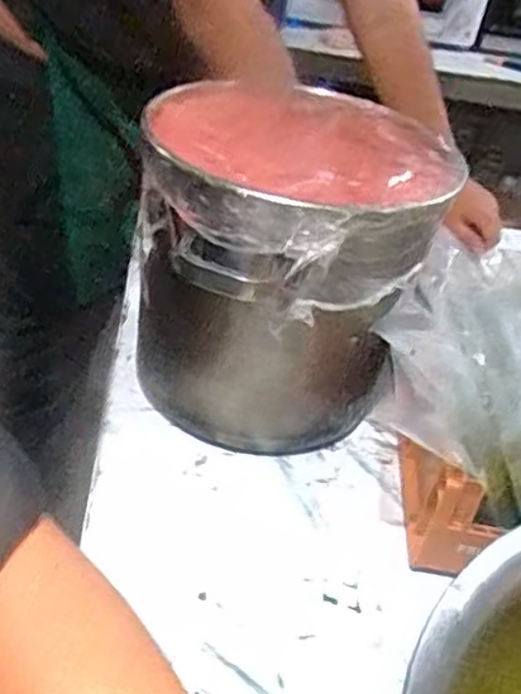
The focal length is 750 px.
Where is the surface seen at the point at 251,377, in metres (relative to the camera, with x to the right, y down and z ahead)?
(-0.010, 0.032, 0.789)

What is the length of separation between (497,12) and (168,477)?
6.805 feet

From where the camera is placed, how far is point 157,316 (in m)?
0.800

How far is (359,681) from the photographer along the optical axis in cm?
59.3

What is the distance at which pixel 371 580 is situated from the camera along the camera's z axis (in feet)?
2.276

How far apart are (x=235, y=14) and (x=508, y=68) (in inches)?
66.12

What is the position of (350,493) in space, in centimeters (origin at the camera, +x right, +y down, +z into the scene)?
(9.1, 14.9, 76.2)

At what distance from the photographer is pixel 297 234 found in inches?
24.56

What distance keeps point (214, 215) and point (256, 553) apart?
0.314 metres

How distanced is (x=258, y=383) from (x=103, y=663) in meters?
0.555

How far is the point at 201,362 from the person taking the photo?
2.632ft

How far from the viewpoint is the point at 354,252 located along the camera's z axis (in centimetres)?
65.3

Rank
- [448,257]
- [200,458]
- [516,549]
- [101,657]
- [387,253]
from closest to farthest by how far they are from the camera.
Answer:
[101,657] < [516,549] < [387,253] < [200,458] < [448,257]

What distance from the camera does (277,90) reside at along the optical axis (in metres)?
0.876

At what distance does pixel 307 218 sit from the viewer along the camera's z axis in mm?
617

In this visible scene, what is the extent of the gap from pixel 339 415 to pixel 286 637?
0.231 m

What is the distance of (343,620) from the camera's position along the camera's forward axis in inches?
25.48

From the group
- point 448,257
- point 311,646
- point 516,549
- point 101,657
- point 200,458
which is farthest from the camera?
point 448,257

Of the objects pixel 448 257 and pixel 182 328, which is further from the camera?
pixel 448 257

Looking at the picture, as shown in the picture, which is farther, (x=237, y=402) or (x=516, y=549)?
(x=237, y=402)

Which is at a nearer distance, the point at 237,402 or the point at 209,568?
the point at 209,568

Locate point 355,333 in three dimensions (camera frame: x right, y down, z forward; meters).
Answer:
(0.086, -0.011, 0.703)

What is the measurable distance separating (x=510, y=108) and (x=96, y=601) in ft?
7.819
